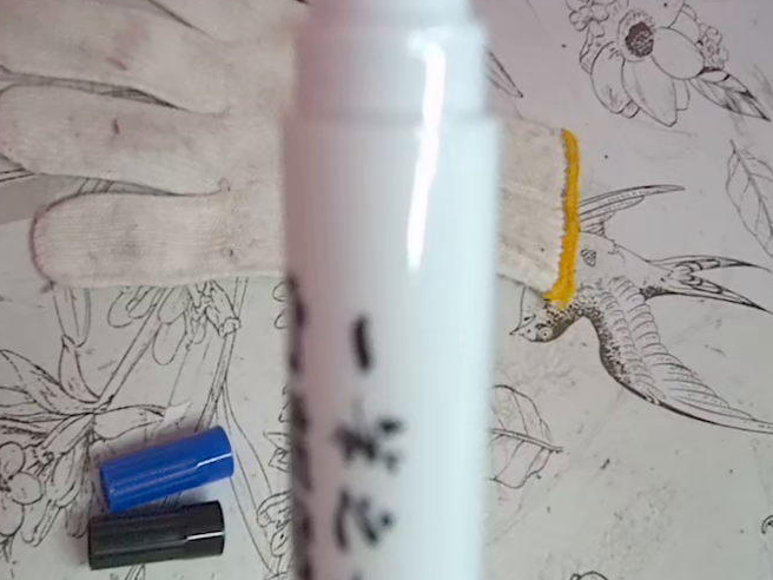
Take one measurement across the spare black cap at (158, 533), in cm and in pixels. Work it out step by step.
Actual size ≈ 3.4 cm
Edges: (86, 543), (224, 525)
Size in pixels = √((224 - 86)² + (543 - 525)²) = 139 px
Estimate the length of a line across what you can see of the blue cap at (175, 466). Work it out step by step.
Actual size ≈ 3.5 cm
Edges: (99, 489), (231, 450)
Size in pixels = √((231 - 99)² + (489 - 450)²) = 138 px
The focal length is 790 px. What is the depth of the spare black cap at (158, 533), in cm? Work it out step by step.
Distance = focal length · actual size / size in pixels = 790 · 3.4 / 139 = 19.3 cm
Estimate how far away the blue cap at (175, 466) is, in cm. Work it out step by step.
Distance = focal length · actual size / size in pixels = 790 · 3.5 / 138 = 20.0 cm
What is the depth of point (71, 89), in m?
0.25
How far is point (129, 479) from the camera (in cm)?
20.8
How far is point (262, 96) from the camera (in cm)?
27.1
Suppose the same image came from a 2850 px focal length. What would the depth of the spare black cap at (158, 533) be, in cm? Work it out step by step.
Distance = focal length · actual size / size in pixels = 2850 · 3.4 / 139 = 69.7 cm
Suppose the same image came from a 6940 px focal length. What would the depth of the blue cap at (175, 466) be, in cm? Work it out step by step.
Distance = focal length · actual size / size in pixels = 6940 · 3.5 / 138 = 176.0 cm
